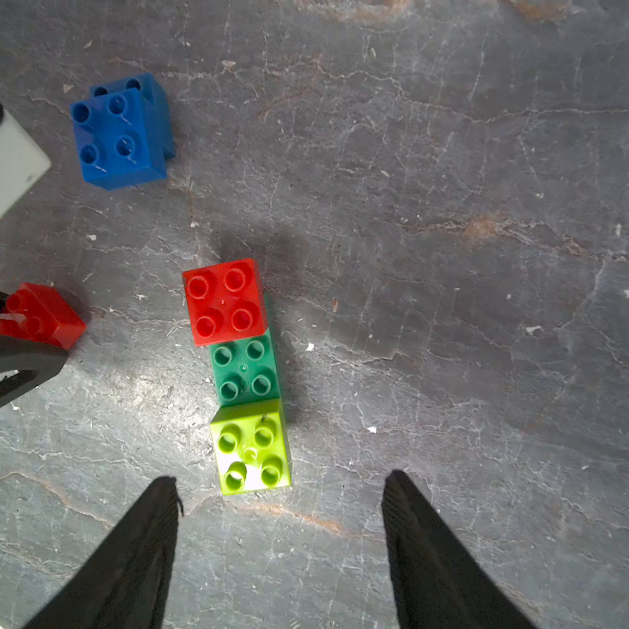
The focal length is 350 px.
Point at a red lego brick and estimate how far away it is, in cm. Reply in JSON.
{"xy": [223, 289], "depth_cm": 15.2}
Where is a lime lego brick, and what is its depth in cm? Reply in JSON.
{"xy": [247, 426], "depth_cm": 15.5}
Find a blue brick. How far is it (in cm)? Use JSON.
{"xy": [121, 121], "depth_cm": 14.9}
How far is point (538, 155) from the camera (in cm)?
17.5
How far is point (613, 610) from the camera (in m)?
0.186
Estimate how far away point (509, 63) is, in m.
0.173
